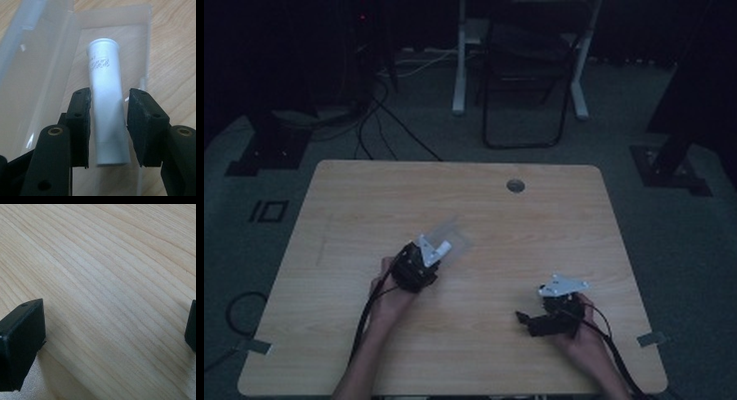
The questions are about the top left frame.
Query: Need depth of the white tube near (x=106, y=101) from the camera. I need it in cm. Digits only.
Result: 9.7
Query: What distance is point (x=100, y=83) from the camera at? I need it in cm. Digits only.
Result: 10.2
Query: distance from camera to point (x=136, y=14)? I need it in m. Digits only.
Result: 0.175
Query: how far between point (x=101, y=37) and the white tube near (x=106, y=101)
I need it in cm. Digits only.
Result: 9.6
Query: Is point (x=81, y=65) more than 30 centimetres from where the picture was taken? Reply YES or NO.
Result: NO
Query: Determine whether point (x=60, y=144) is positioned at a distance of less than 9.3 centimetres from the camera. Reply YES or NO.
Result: YES
